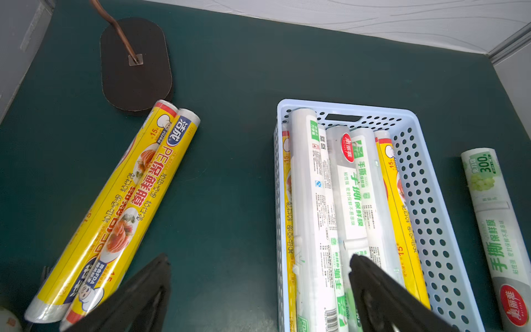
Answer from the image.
Q1. Gripper vs the bronze hook stand at pixel (136,61) in the camera picture: move up or move down to point straight at it? Answer in a sentence.
A1. Pointing the TCP at the bronze hook stand at pixel (136,61) means moving it in the image up.

Q2. How far left/right, up/down and in/out from the fingertips is the pale-blue basket at pixel (344,108), in mm? Answer in a sentence.
A2. Relative to the gripper's fingertips, the pale-blue basket at pixel (344,108) is positioned 141 mm to the right, 18 mm up and 260 mm forward.

Q3. Is the bronze hook stand at pixel (136,61) to the gripper's left or to its right? Answer in a sentence.
A3. The side of the gripper that the bronze hook stand at pixel (136,61) is on is the left.

Q4. remaining end effector advance to the bronze hook stand at pixel (136,61), in mm? Answer in a sentence.
A4. The bronze hook stand at pixel (136,61) lies ahead of the gripper tips, along the gripper axis, by 339 mm.

